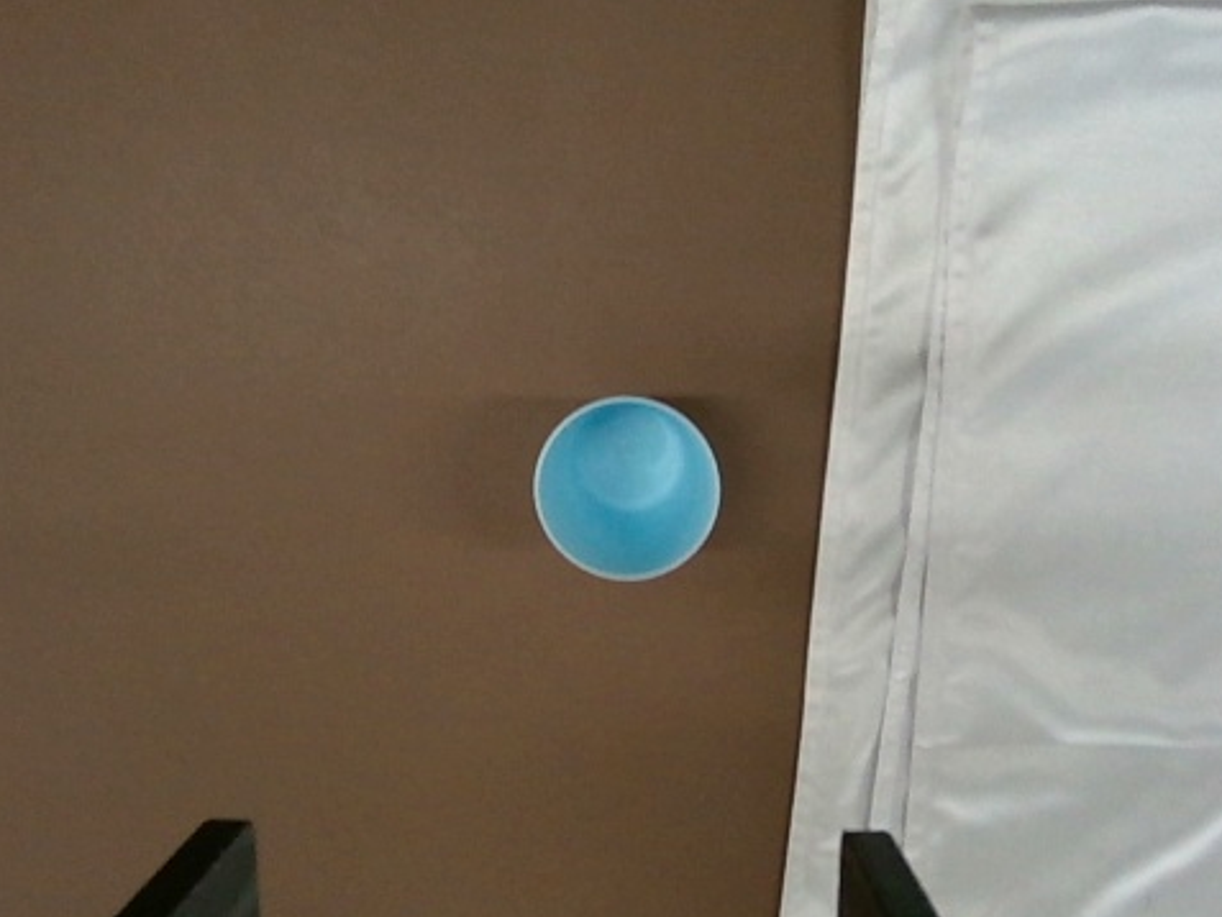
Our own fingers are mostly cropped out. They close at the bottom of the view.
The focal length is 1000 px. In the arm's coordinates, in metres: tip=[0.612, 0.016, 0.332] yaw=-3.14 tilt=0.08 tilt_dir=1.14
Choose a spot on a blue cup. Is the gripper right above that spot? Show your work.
Blue cup: pixel (626, 485)
Where the gripper would land: (614, 522)
Error right in the picture ≈ 0.005 m
Error up in the picture ≈ 0.016 m
Picture right, in the arm's axes = (cos(yaw), sin(yaw)) = (cos(-3.14), sin(-3.14)) = (-1.000, -0.002)
Picture up, in the arm's axes = (-sin(yaw), cos(yaw)) = (0.002, -1.000)
Move = error right × picture right + error up × picture up = 0.005 × (-1.000, -0.002) + 0.016 × (0.002, -1.000) = (-0.005, -0.016) m
Goal = tip + move = (0.612, 0.016) + (-0.005, -0.016) = (0.607, 0.000) m
Length of the move = √((-0.005)² + (-0.016)²) = 0.017 m
Lined up (within 0.02 m)? 0.017 < 0.02, so yes
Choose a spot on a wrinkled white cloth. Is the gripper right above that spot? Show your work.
Wrinkled white cloth: pixel (1169, 516)
Where the gripper would land: (614, 522)
Error right in the picture ≈ 0.273 m
Error up in the picture ≈ -0.004 m
Picture right, in the arm's axes = (cos(yaw), sin(yaw)) = (cos(-3.14), sin(-3.14)) = (-1.000, -0.002)
Picture up, in the arm's axes = (-sin(yaw), cos(yaw)) = (0.002, -1.000)
Move = error right × picture right + error up × picture up = 0.273 × (-1.000, -0.002) + (-0.004) × (0.002, -1.000) = (-0.273, 0.003) m
Goal = tip + move = (0.612, 0.016) + (-0.273, 0.003) = (0.339, 0.019) m
Length of the move = √((-0.273)² + 0.003²) = 0.273 m
Lined up (within 0.02 m)? 0.273 ≥ 0.02, so no
